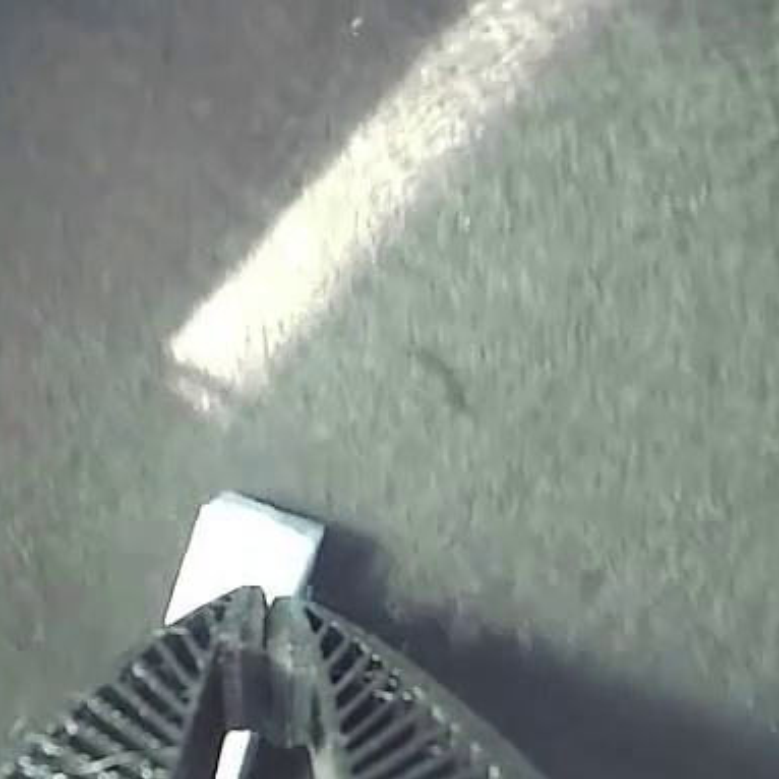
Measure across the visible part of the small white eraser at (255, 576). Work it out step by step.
Physical size ≈ 2.0 cm
Opposite edges: (186, 553), (300, 591)
Size in pixels = √((300 - 186)² + (591 - 553)²) = 120 px
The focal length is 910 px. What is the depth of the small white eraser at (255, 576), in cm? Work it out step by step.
Depth = focal length × physical size / size in pixels = 910 × 2.0 / 120 = 15.2 cm
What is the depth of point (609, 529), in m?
0.134
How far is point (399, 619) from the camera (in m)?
0.143
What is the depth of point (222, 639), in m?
0.121
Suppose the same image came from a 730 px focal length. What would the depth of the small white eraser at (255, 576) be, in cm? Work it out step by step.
Depth = focal length × physical size / size in pixels = 730 × 2.0 / 120 = 12.2 cm
